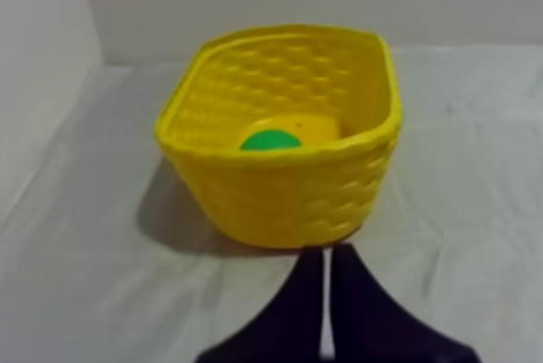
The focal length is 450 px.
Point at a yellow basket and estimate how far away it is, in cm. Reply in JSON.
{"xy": [287, 198], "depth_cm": 32.1}
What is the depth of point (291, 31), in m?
0.476
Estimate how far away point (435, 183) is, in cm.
43.3
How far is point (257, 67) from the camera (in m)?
0.494
